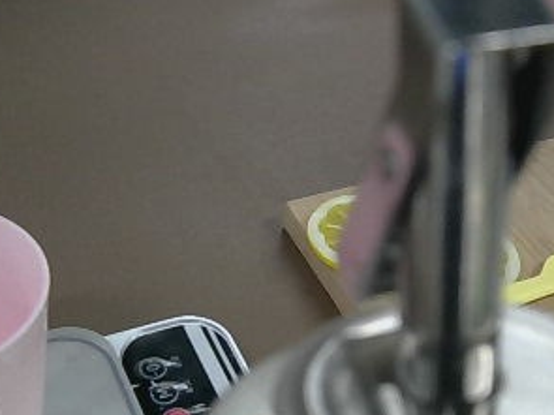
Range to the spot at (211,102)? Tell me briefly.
56.1 centimeters from the camera.
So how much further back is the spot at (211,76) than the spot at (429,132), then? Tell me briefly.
48.1 centimeters more distance.
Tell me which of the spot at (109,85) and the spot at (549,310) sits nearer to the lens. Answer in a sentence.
I'd say the spot at (549,310).
